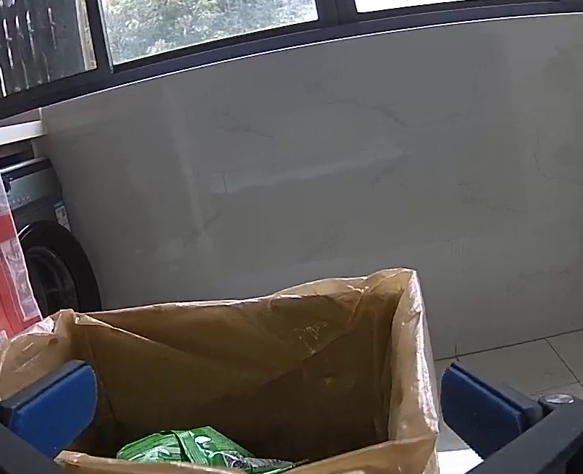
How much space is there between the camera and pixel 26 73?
1.653m

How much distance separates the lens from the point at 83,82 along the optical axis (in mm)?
1564

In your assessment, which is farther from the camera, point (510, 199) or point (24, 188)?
point (510, 199)

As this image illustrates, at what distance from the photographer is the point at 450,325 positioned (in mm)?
1610

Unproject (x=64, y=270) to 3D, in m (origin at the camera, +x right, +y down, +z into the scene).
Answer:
(-0.627, 0.094, 1.404)

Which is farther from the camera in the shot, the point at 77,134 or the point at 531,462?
the point at 77,134

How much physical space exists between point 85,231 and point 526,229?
133.7 cm

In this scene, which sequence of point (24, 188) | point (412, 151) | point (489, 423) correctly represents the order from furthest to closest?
point (412, 151) → point (24, 188) → point (489, 423)

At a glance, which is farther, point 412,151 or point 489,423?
point 412,151

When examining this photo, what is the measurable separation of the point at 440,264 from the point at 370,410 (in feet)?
4.050

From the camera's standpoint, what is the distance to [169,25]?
1.550 meters

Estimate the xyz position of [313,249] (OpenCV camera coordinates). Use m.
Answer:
(0.063, 0.036, 1.565)

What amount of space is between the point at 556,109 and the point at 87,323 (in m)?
1.432

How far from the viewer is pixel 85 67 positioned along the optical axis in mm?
1607

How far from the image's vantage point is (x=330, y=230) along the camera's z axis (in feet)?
5.075

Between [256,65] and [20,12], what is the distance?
0.914m

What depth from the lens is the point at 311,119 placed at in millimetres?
1466

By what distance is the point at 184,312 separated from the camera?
0.417m

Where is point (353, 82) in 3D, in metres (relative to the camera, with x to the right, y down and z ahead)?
(0.172, -0.421, 1.433)

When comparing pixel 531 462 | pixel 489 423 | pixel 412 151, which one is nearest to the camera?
pixel 531 462

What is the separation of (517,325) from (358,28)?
1034 millimetres

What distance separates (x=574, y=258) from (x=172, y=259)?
1.243 meters

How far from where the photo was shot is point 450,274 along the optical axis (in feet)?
5.136
